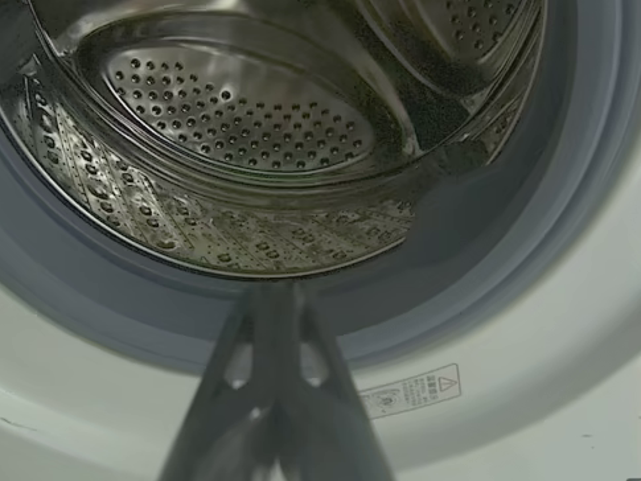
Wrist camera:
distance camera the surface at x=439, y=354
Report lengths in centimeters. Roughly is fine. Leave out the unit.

38

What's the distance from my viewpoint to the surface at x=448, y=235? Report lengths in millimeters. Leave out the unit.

376

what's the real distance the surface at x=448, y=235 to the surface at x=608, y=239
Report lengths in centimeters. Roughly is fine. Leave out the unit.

8

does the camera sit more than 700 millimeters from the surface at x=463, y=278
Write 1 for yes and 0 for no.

0

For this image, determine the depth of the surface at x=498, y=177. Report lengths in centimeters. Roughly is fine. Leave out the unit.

35

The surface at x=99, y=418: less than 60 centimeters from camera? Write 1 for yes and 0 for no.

1

